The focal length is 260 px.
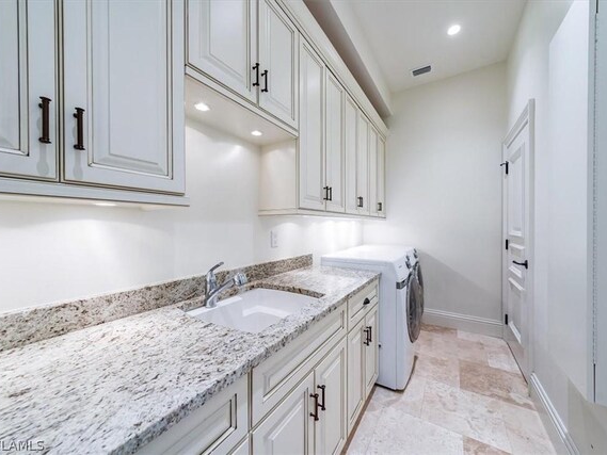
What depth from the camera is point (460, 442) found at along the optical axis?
1.46m

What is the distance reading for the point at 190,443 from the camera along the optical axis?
0.59m

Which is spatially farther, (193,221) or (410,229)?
(410,229)

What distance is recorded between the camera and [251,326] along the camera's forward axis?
4.36ft

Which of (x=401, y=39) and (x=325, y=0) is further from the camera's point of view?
(x=401, y=39)

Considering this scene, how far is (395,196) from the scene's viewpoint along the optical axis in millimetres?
3338

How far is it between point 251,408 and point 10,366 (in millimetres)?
625

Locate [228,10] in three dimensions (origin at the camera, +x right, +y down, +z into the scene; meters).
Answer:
(-0.31, -0.90, 1.06)

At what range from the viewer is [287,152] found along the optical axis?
1550 mm

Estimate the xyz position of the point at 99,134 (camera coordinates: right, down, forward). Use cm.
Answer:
(-54, -25, 69)

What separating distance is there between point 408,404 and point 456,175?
245cm

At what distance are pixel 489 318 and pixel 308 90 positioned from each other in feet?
9.92

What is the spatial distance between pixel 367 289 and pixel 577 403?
1.12 m

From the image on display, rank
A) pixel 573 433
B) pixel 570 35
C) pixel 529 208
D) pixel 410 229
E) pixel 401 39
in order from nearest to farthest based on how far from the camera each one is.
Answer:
pixel 570 35, pixel 573 433, pixel 529 208, pixel 401 39, pixel 410 229

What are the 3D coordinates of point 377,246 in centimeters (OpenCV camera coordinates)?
(91, 23, 313)

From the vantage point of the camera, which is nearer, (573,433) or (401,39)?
(573,433)

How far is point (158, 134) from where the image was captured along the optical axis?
82 centimetres

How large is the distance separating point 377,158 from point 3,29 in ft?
9.45

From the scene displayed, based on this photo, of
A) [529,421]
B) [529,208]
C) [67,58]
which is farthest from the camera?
[529,208]

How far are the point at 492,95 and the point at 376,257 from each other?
2.36m

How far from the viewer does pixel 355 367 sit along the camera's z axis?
1497 millimetres

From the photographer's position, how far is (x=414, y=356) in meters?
2.38

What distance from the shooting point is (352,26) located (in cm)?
209
